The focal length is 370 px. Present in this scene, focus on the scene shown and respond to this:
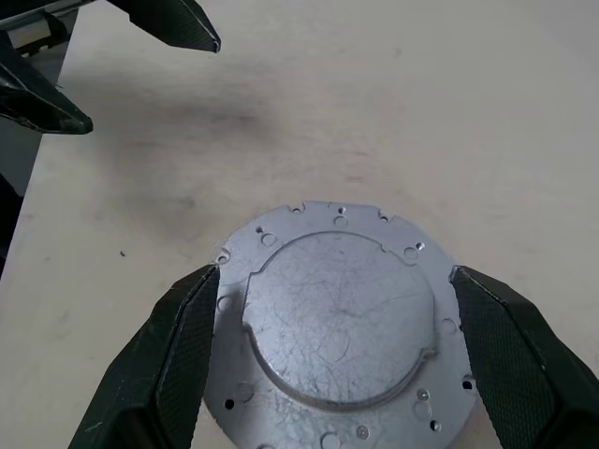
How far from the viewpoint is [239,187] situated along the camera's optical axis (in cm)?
19.7

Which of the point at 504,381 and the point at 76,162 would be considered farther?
the point at 76,162

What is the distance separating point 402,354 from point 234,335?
0.149ft

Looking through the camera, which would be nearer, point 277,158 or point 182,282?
point 182,282

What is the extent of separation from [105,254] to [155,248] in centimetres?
2.3

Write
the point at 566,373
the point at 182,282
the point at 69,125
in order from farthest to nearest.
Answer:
1. the point at 69,125
2. the point at 182,282
3. the point at 566,373

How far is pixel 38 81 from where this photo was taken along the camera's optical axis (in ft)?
0.390

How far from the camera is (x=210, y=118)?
233 mm

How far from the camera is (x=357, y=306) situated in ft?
0.343

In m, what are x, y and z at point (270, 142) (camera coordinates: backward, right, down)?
(-0.220, -0.015, -0.049)

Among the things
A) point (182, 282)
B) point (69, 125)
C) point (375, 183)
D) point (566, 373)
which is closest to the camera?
point (566, 373)

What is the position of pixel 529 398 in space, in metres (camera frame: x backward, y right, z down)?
(-0.067, 0.043, 0.032)

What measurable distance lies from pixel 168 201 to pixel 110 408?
0.143 meters

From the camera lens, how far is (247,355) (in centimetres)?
9.8

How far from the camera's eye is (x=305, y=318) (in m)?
0.102

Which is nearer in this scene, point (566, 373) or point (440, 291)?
point (566, 373)

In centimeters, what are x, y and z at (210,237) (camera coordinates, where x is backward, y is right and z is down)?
(-17.7, -4.1, 0.6)

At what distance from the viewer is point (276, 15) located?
33.6 cm

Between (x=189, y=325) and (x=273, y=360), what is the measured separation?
0.094 ft

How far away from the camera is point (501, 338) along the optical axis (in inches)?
3.02

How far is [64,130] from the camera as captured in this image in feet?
0.413

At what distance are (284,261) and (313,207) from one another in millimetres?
24
